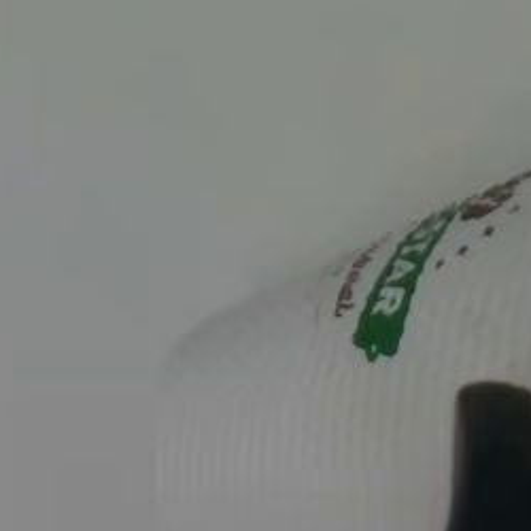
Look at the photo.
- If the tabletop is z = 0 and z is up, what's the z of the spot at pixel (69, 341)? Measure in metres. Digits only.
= 0.000
